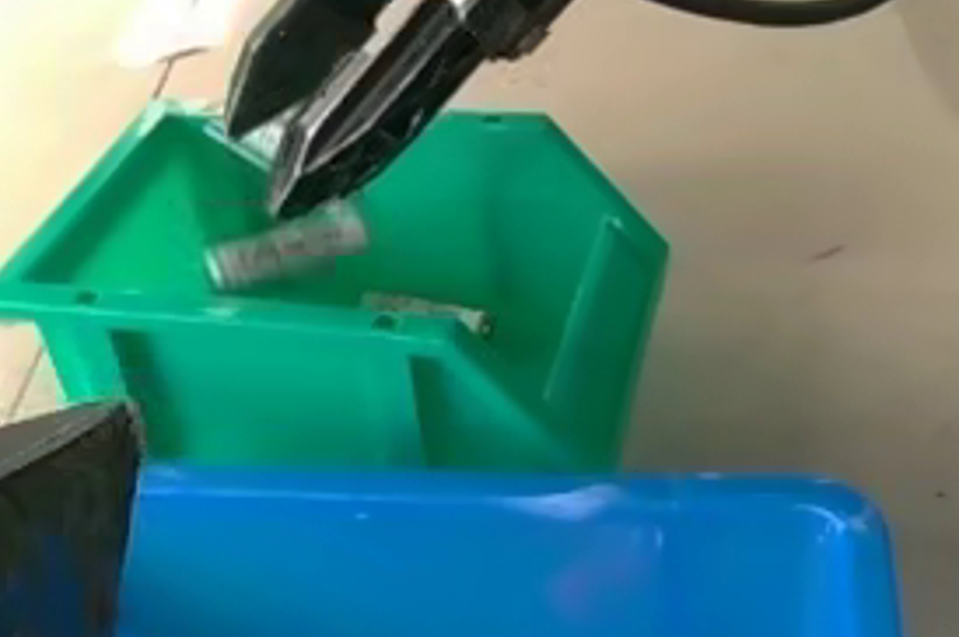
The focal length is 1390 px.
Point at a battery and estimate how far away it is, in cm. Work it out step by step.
Position in the image: (236, 264)
Edge pixels: (212, 273), (365, 224)
Size in the image = √((365 − 212)² + (273 − 224)²) = 161 px
True size ≈ 5.1 cm
Depth = focal length × true size ÷ size in the image = 1390 × 5.1 ÷ 161 = 44.0 cm
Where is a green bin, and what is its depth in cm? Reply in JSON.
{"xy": [491, 218], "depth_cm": 42.7}
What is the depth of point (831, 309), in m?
0.45
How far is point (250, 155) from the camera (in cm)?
43.4
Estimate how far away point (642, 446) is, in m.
0.41
